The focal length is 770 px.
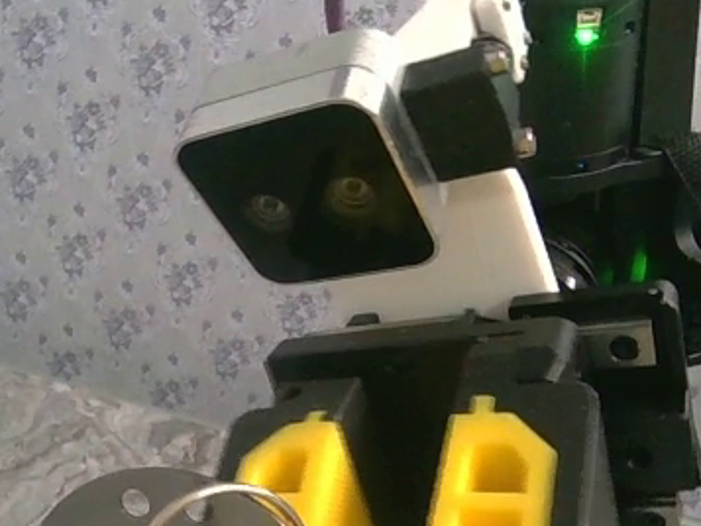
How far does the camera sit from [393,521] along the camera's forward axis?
0.565ft

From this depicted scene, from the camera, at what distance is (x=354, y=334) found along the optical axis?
177 millimetres

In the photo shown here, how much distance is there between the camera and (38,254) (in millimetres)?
776

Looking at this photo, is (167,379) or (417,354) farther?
(167,379)

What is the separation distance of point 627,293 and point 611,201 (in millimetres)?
80

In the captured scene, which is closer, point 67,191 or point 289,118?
point 289,118

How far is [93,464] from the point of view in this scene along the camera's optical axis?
23.85 inches

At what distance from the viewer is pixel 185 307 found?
0.76 m

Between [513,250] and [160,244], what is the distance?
62.6cm

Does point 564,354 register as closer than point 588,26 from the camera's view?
Yes

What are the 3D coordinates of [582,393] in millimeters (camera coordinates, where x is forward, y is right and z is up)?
(135, 41, -23)

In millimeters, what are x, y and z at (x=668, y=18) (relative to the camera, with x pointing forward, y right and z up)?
(217, 86, 66)

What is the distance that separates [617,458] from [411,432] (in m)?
0.04

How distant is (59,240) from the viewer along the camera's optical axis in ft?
2.52

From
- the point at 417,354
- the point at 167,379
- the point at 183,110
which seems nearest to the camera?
the point at 417,354

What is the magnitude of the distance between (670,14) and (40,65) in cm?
64.2

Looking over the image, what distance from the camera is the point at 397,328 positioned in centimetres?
17.7

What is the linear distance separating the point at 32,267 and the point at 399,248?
0.71 metres

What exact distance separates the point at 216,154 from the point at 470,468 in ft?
0.24

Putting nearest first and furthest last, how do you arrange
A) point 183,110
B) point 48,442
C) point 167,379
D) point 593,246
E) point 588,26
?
1. point 588,26
2. point 593,246
3. point 48,442
4. point 183,110
5. point 167,379

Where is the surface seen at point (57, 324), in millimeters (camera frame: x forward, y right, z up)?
(793, -305, -65)

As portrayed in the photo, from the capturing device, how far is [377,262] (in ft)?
0.53

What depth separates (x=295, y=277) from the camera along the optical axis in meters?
0.17
